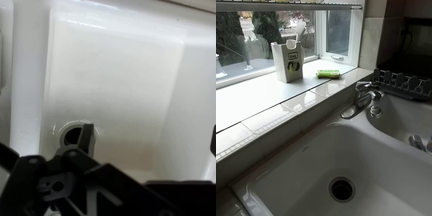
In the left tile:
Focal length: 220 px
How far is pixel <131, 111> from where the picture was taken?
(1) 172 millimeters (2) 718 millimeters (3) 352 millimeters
(2) 718 millimeters
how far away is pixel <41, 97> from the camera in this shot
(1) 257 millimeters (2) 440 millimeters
(2) 440 millimeters
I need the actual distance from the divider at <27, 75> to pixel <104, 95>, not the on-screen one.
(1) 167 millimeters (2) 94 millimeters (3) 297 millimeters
(3) 297 millimeters
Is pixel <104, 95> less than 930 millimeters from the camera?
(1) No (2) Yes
(2) Yes
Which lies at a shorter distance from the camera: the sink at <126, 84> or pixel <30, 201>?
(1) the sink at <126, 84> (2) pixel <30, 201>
(2) pixel <30, 201>
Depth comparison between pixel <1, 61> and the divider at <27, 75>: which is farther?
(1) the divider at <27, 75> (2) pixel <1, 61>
(2) pixel <1, 61>
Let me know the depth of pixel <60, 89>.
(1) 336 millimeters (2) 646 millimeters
(2) 646 millimeters
